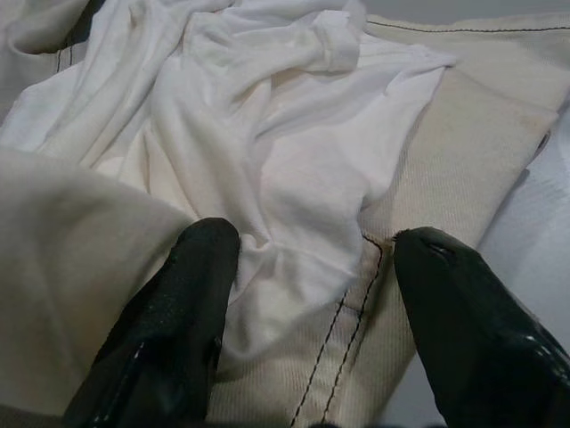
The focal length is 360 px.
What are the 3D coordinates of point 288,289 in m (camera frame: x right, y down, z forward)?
(0.000, 0.018, 0.094)

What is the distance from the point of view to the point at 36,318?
69mm

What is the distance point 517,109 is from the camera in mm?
150

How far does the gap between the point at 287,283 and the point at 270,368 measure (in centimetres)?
2.1

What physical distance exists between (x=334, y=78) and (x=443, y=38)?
123mm

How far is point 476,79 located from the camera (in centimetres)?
18.7

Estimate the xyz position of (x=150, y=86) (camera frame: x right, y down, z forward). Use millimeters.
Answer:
(-59, -57, 156)

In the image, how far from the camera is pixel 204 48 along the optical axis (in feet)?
0.544

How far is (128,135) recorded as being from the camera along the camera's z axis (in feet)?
0.455

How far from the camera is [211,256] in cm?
8.0

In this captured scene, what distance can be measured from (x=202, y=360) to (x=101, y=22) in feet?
0.696

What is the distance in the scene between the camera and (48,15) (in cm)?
21.8

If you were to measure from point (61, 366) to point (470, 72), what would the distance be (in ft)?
0.716

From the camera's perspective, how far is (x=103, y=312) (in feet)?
0.256

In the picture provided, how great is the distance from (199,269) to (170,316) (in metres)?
0.014

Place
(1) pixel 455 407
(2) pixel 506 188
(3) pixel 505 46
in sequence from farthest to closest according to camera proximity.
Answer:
(3) pixel 505 46 > (2) pixel 506 188 > (1) pixel 455 407

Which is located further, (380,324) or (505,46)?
(505,46)

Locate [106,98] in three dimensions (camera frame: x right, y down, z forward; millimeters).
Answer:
(-76, -51, 153)

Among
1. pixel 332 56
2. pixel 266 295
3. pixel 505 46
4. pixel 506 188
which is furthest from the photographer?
pixel 505 46

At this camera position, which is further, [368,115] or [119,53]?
[119,53]

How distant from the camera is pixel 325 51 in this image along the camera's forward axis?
0.160 metres

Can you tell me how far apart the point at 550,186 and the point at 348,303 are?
0.107 metres

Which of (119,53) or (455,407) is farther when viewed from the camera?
(119,53)
